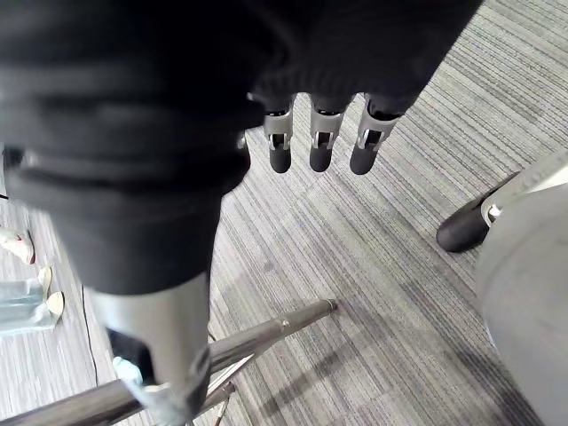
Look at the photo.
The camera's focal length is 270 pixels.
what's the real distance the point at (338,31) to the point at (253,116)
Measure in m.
0.027m
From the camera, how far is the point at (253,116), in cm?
6.3cm
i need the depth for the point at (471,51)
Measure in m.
0.508m
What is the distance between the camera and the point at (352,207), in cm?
61.3cm
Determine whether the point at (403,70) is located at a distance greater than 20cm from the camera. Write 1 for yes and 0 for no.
0
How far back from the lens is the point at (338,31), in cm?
6.2cm
